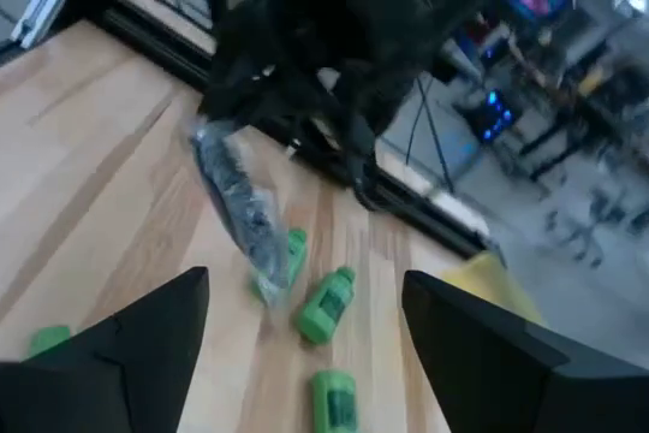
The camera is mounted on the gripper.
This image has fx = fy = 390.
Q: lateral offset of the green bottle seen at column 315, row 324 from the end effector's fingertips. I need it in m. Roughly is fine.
For the green bottle seen at column 315, row 324: 0.03 m to the right.
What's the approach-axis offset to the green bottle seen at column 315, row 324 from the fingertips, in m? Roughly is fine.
Approx. 0.21 m.
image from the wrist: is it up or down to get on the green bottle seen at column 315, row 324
In the picture, down.
